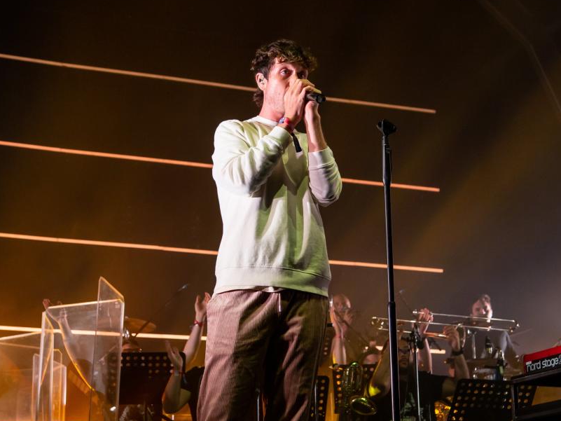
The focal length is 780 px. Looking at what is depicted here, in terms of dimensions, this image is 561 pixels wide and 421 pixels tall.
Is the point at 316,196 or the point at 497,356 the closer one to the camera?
the point at 316,196

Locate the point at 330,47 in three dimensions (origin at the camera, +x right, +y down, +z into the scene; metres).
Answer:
(0.45, -1.48, 7.11)

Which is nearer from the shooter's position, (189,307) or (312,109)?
(312,109)

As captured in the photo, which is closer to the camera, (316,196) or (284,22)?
(316,196)

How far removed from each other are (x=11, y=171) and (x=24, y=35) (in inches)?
45.9

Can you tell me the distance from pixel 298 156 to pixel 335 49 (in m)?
4.95

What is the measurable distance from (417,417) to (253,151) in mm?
3241

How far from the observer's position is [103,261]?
658cm

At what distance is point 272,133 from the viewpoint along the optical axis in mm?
2207

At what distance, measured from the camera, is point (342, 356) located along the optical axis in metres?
6.44

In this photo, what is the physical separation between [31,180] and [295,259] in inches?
191

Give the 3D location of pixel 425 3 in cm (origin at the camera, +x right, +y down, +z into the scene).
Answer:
(126, -180, 678)

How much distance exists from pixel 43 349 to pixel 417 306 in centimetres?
372

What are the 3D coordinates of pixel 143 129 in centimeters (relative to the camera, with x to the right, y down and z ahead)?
(-120, -71, 686)

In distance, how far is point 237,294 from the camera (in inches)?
83.8

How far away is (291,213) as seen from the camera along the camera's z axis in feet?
7.36

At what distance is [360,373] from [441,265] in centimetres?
200

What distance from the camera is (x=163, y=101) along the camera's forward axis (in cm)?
691

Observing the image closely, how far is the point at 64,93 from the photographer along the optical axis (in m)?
6.70

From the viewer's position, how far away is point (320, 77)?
726 centimetres

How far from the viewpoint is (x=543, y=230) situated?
7008 mm
